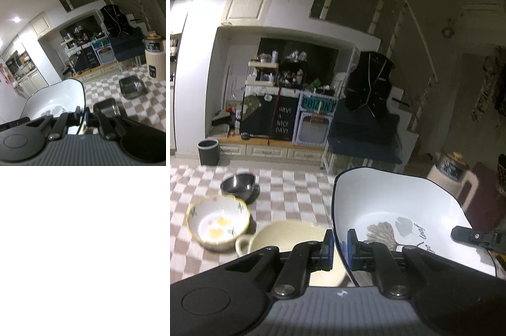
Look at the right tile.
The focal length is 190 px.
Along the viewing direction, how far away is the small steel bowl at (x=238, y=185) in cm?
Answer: approximately 48 cm
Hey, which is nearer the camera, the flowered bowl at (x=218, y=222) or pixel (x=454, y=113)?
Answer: the flowered bowl at (x=218, y=222)
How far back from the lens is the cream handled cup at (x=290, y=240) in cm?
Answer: approximately 37 cm
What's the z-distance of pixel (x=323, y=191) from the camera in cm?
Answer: approximately 59 cm
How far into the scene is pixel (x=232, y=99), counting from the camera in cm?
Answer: approximately 202 cm
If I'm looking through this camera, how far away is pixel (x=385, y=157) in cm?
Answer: approximately 200 cm
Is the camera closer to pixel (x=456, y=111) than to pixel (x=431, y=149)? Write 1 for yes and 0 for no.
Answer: 1
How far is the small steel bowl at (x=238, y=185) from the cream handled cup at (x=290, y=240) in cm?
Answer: approximately 23 cm
